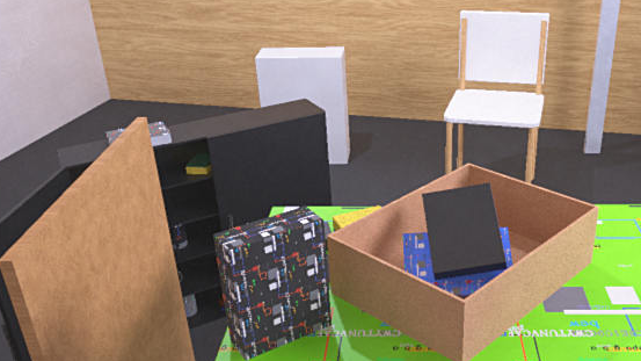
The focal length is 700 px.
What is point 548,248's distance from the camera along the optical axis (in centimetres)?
114.6

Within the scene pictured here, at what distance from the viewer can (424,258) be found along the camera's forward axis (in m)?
1.254

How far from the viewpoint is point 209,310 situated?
108.03 inches

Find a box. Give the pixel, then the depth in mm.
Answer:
(274, 280), 1085 mm

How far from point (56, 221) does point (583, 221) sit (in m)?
0.886

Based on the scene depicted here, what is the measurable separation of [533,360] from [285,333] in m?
0.397

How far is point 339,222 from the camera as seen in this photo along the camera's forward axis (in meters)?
1.437

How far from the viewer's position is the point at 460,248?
1.217 metres

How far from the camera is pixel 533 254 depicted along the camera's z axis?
1114 mm

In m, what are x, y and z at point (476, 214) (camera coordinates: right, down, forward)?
(0.283, 0.060, 1.249)

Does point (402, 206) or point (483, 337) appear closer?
point (483, 337)

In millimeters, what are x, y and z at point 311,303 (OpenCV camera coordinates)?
(-15, 200, 1139)

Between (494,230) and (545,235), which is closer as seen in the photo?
(494,230)

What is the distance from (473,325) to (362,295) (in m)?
0.222

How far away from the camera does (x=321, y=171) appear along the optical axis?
2645 millimetres

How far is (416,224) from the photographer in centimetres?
137.5

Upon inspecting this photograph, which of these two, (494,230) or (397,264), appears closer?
(494,230)

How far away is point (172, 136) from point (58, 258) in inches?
51.22
